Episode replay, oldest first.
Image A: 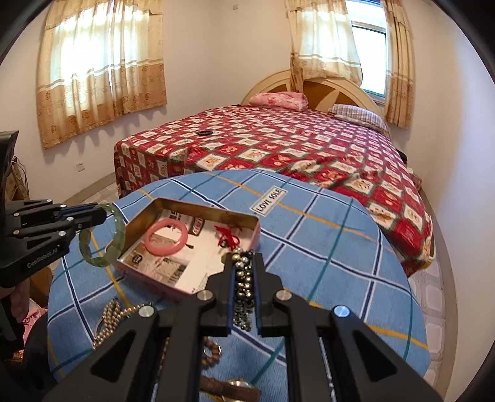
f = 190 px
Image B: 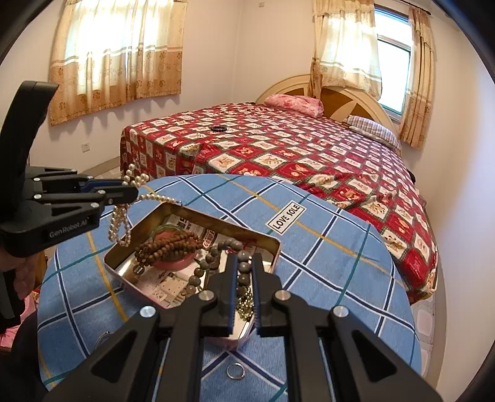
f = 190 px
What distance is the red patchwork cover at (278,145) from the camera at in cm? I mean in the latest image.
The depth is 70 cm.

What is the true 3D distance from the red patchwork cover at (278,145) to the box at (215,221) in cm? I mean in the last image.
It's about 53 cm.

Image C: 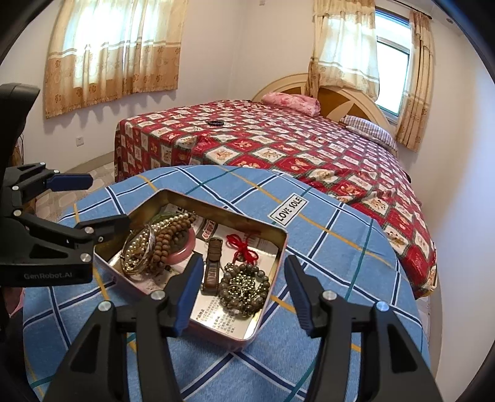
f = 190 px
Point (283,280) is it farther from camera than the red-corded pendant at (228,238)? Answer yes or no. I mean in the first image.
no

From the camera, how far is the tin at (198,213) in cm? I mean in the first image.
The tin at (198,213) sits about 32 cm away.

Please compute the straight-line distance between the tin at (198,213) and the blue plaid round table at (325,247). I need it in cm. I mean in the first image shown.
It comes to 22 cm.

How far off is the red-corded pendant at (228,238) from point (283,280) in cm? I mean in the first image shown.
That's roughly 10 cm.

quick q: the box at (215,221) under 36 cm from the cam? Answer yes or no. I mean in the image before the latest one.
yes

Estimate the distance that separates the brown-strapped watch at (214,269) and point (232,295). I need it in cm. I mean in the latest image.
Somewhere around 4 cm.

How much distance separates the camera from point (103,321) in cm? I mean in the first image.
Depth: 17 cm.

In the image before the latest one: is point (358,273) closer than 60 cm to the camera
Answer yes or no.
yes

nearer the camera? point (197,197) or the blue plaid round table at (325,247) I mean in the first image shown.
The nearer one is the blue plaid round table at (325,247).

